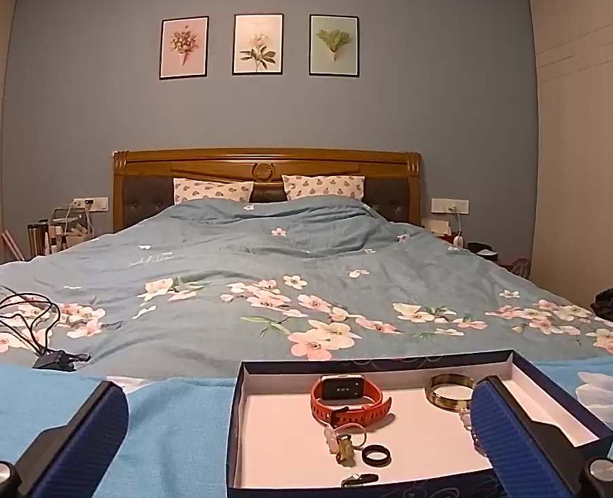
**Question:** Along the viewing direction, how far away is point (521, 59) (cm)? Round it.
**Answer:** 236

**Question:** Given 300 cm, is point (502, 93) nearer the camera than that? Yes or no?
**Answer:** yes

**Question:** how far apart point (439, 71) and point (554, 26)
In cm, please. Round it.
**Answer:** 87

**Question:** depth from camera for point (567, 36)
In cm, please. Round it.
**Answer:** 197

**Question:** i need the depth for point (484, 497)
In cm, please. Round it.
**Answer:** 24

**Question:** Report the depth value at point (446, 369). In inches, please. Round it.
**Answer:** 16

